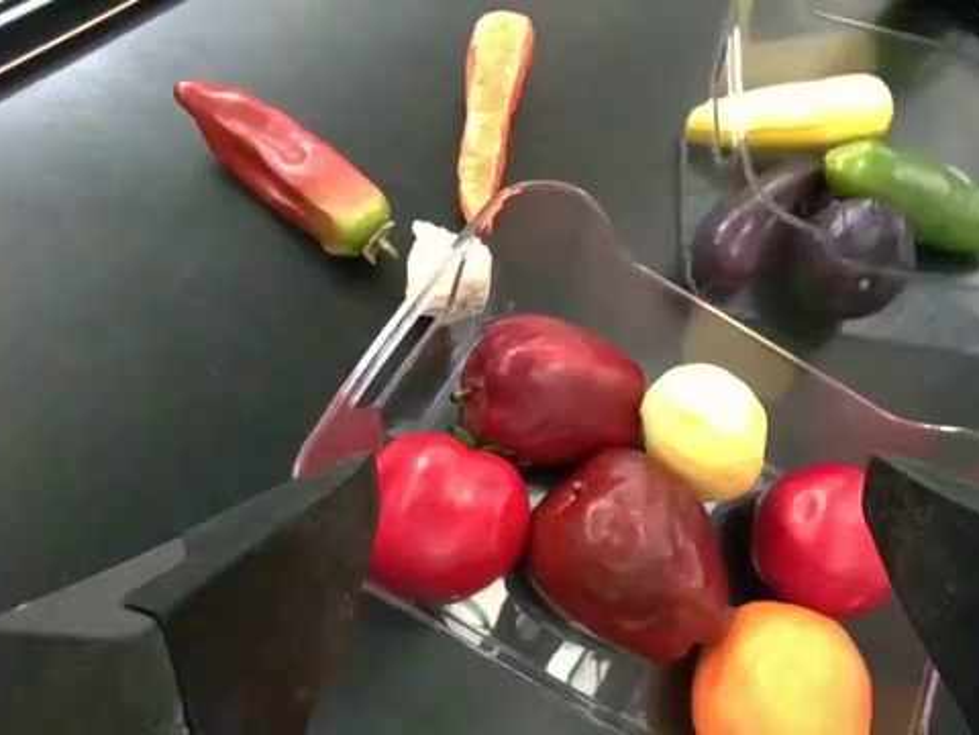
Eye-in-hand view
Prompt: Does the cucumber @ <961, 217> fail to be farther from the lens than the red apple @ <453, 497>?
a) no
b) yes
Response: a)

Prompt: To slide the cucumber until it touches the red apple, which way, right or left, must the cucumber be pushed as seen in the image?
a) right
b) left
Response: b)

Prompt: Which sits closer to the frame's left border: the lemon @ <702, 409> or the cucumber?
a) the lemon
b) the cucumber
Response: a)

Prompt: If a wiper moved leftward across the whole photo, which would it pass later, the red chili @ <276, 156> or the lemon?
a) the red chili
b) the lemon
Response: a)

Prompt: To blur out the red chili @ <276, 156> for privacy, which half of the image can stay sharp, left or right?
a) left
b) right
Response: b)

